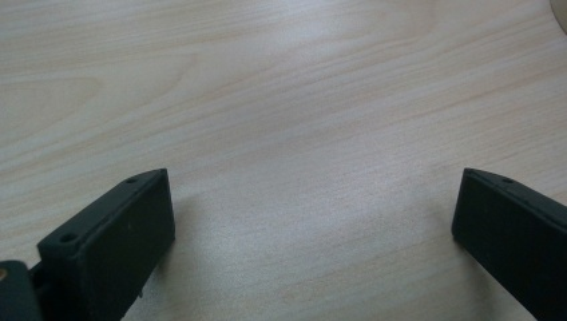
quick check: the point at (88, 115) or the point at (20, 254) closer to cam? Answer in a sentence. Looking at the point at (88, 115) and the point at (20, 254), what sits nearer the lens is the point at (20, 254).
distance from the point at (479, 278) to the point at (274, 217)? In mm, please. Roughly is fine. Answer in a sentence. In the real scene, the point at (479, 278) and the point at (274, 217) are separated by 79 mm, point to point.
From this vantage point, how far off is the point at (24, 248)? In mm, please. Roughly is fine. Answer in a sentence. From the lens, the point at (24, 248) is about 110 mm away.
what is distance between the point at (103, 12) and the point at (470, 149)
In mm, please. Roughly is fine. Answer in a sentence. Going straight from the point at (103, 12) to the point at (470, 149) covers 198 mm.
